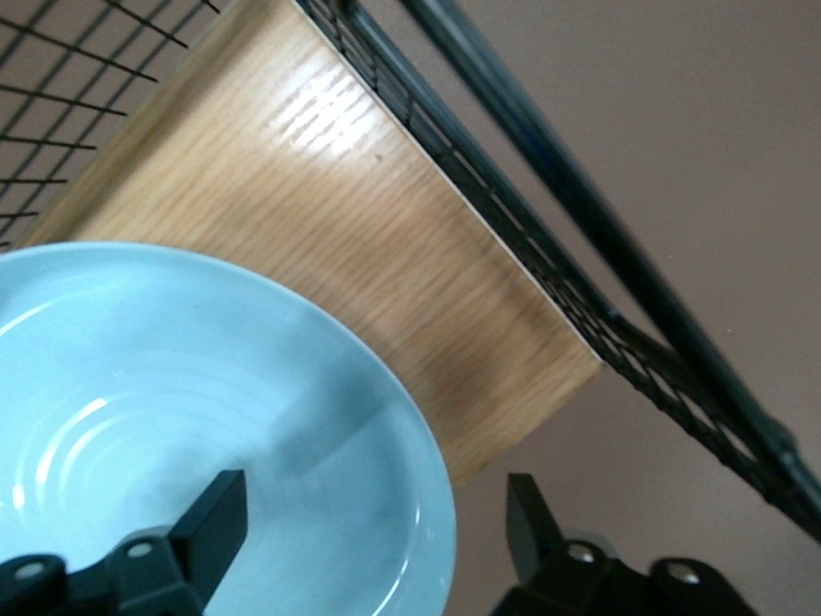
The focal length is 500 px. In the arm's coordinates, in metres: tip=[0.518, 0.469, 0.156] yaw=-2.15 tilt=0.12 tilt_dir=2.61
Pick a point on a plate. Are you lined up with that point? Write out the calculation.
Plate: pixel (160, 368)
Where the gripper would land: (381, 490)
Error right in the picture ≈ -0.066 m
Error up in the picture ≈ 0.044 m
Picture right, in the arm's axes = (cos(yaw), sin(yaw)) = (cos(-2.15), sin(-2.15)) = (-0.547, -0.837)
Picture up, in the arm's axes = (-sin(yaw), cos(yaw)) = (0.837, -0.547)
Move = error right * picture right + error up * picture up = -0.066 * (-0.547, -0.837) + 0.044 * (0.837, -0.547) = (0.073, 0.031) m
New position = tip + move = (0.518, 0.469) + (0.073, 0.031) = (0.591, 0.500) m
Length of the move = sqrt(0.073^2 + 0.031^2) = 0.079 m
Lined up (within 0.02 m)? 0.079 >= 0.02, so no
